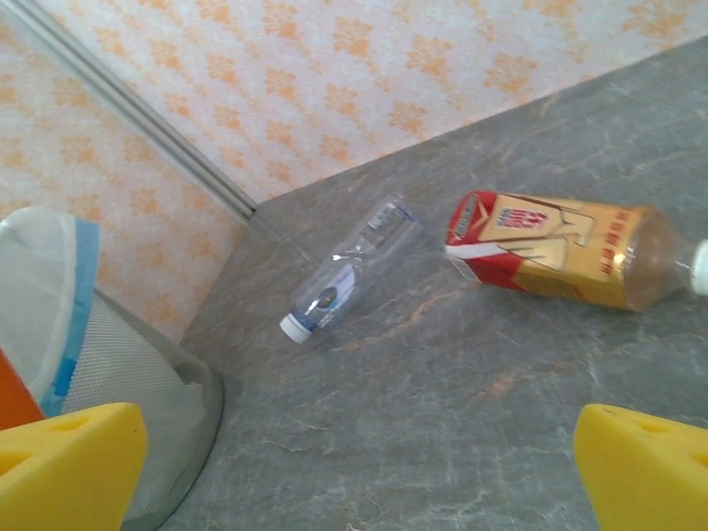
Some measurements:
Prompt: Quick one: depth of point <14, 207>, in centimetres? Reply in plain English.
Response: In camera coordinates, point <14, 207> has a depth of 61.8 centimetres.

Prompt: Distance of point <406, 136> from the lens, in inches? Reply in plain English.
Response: The camera sees point <406, 136> at a depth of 23.9 inches.

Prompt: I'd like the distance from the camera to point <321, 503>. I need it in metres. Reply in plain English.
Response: The z-distance from the camera to point <321, 503> is 0.340 metres.

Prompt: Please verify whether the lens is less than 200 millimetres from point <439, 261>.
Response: no

